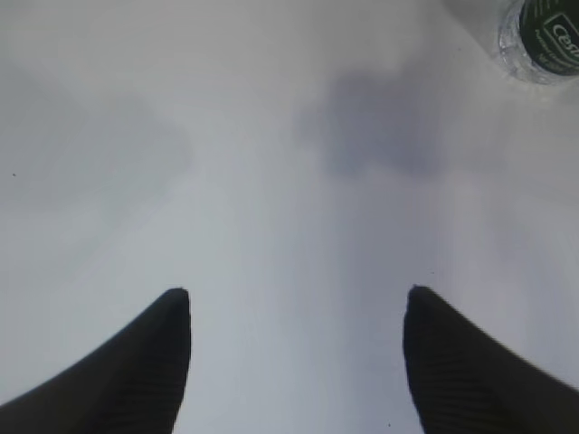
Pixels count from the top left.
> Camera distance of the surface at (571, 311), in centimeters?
29.4cm
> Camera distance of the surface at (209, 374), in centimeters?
27.7cm
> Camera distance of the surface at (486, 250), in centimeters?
29.0cm
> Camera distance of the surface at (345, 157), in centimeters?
28.4cm
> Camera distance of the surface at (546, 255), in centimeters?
29.3cm
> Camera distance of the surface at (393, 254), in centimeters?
28.6cm
